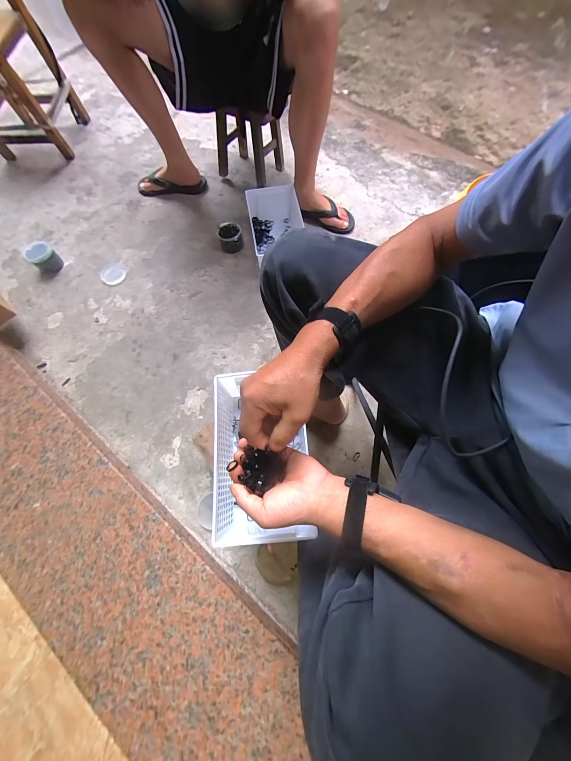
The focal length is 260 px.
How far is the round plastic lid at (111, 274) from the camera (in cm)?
90.1
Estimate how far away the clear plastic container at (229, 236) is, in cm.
90.5
